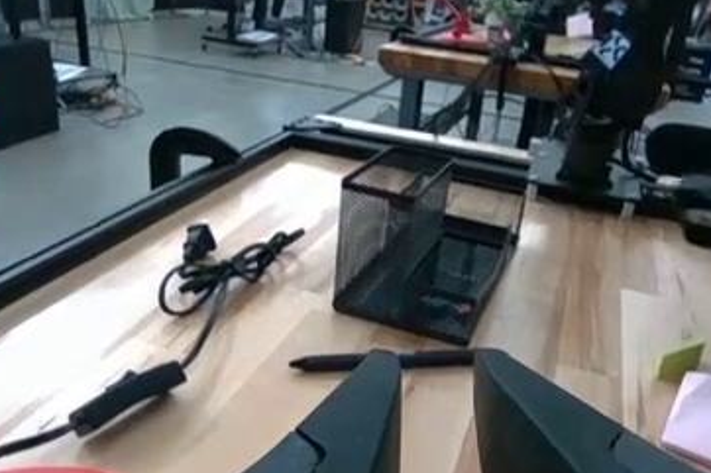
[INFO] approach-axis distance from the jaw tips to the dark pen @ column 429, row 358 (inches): 10.6
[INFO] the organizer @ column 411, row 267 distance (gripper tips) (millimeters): 381
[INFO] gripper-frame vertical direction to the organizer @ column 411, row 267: down
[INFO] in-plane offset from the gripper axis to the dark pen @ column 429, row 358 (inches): right: 0.6; down: 5.3
